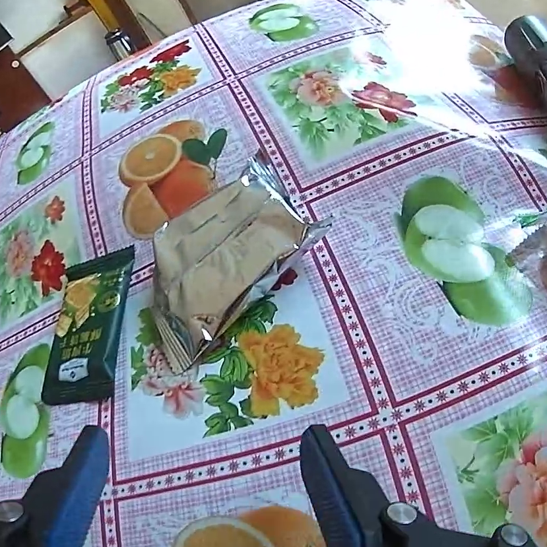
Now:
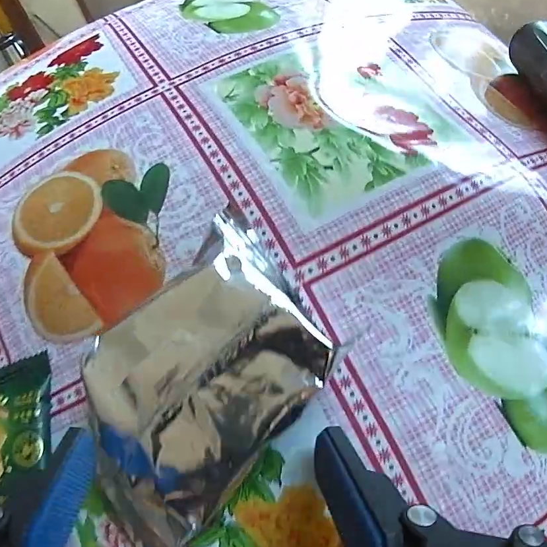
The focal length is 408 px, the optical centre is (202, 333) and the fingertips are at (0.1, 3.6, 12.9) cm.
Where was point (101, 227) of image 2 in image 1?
[179, 167]
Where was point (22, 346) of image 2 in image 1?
[117, 242]
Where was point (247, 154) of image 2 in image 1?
[278, 123]
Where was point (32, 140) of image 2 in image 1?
[136, 113]
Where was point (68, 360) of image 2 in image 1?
[147, 250]
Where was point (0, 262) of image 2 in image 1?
[108, 189]
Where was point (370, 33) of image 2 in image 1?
[386, 37]
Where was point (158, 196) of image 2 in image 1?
[218, 149]
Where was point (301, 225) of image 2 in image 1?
[307, 166]
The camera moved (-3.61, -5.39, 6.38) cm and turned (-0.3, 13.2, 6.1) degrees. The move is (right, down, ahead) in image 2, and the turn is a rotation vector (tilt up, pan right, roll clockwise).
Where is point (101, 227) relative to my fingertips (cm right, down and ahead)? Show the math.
In image 1: (179, 167)
Lens distortion: too large to triangulate
Estimated depth ≈ 16.0 cm
Right of the camera ≈ -4.1 cm
Down from the camera ≈ -4.4 cm
Offset = (right, down, depth) - fingertips = (-4.1, -4.4, 16.0) - (0.1, 3.6, 12.9) = (-4.2, -8.0, 3.1) cm
Would closing now pinch that exact spot? no
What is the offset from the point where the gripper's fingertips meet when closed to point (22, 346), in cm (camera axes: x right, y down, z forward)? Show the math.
In image 1: (117, 242)
Lens distortion: noticeable, but triangulation still works here
With the camera's turn undone = (117, 242) rotated by (0.3, -13.2, -6.1) degrees = (2, 248)
Disparity in y = 248 - 346 = -98 px
Pixels from centre = 248 - 333 = -85 px
Depth = (focal length * move down - pixels from centre * move ahead) / disparity = (408 * (-5.39) - (-85) * 6.38) / (-98) = (-2199.12 - (-542.3)) / (-98) = -1656.82 / (-98) = 16.9 cm
Right of the camera ≈ -8.0 cm
Down from the camera ≈ 0.6 cm
Offset = (right, down, depth) - fingertips = (-8.0, 0.6, 16.9) - (0.1, 3.6, 12.9) = (-8.1, -3.0, 4.0) cm
Would closing now pinch that exact spot? no
